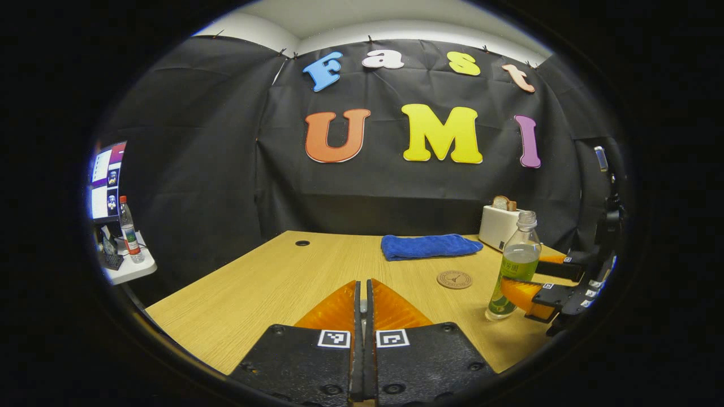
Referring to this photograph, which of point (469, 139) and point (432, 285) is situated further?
point (469, 139)

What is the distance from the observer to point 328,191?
76.2 cm

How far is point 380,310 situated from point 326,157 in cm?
75.8

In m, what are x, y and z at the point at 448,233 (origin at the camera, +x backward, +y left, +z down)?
(-0.686, -0.355, 0.128)

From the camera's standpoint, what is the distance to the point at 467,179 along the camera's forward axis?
0.633 meters

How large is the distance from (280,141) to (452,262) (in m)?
0.926

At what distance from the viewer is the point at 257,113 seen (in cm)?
73.6

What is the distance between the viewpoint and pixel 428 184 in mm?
677

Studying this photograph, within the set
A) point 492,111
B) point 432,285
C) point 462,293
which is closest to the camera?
point 462,293

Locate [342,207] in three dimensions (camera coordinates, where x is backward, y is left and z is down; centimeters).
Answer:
(-75.9, 8.6, 0.5)

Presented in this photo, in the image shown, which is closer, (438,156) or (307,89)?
(438,156)

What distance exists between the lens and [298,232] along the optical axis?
2.597 feet

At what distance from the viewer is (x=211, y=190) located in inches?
23.21

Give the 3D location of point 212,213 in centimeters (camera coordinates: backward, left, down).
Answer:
(-60.3, 66.9, 3.4)

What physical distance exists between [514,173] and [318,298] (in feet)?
2.846

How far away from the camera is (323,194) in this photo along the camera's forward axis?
767 mm

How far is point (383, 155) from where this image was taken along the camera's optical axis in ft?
2.339

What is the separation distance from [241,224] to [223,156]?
37.9 cm

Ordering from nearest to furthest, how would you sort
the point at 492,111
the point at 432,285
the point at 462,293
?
the point at 462,293, the point at 432,285, the point at 492,111

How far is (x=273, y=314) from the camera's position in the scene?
9.21 inches

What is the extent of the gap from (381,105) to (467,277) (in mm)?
821

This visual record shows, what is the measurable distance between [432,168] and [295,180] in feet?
1.979

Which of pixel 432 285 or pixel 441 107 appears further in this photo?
pixel 441 107
